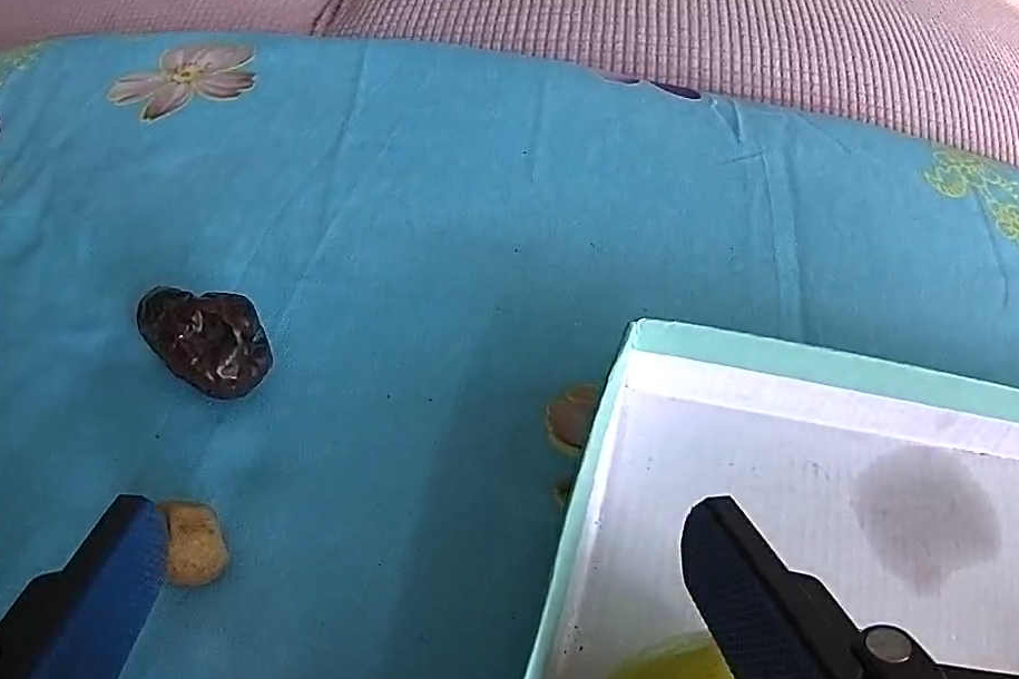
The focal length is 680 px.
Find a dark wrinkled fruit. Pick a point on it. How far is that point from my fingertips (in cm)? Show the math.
Where the fingertips would meet: at (425, 503), depth: about 12.9 cm
Dark wrinkled fruit: at (209, 341), depth: about 19.8 cm
Ahead = object depth - fingertip depth = 19.8 - 12.9 = 6.9 cm
Right of the fingertips: about -6.4 cm
Down from the fingertips: about -2.9 cm
Straight-line distance = sqrt(ahead^2 + right^2 + down^2) = sqrt(6.9^2 + (-6.4)^2 + (-2.9)^2) = 9.8 cm
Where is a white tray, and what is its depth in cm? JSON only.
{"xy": [970, 492], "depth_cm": 16.2}
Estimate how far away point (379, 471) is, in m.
0.19
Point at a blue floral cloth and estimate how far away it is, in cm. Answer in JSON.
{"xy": [444, 230], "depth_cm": 25.7}
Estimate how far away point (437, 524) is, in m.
0.18
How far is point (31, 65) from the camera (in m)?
0.38
